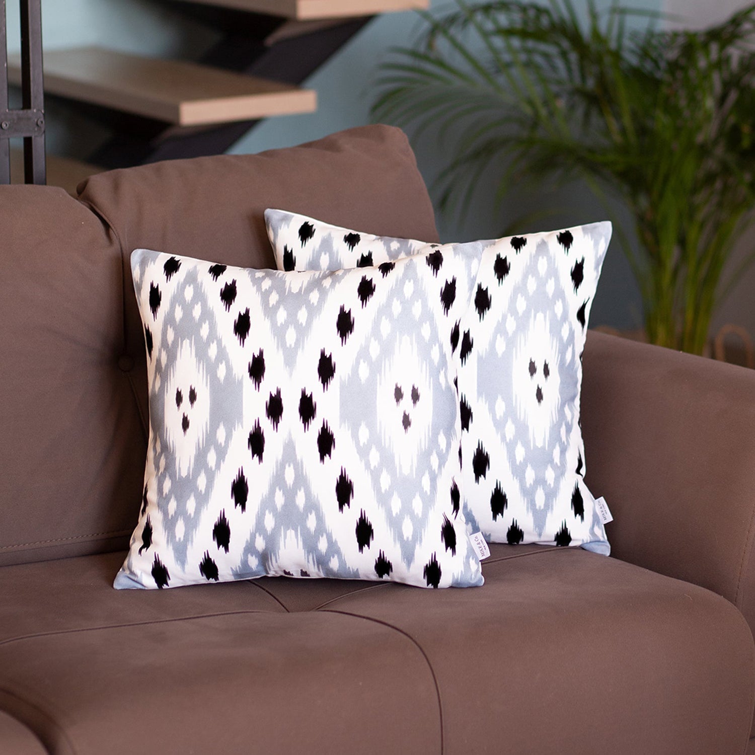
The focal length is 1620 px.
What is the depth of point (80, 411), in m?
2.181
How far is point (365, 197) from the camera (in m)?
2.355
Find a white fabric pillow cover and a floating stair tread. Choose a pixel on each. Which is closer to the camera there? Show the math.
White fabric pillow cover: pixel (302, 424), depth ≈ 199.7 cm
Floating stair tread: pixel (164, 87), depth ≈ 334.5 cm
Depths: 199.7 < 334.5
Closer to the camera: white fabric pillow cover
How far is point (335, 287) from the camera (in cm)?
203.8
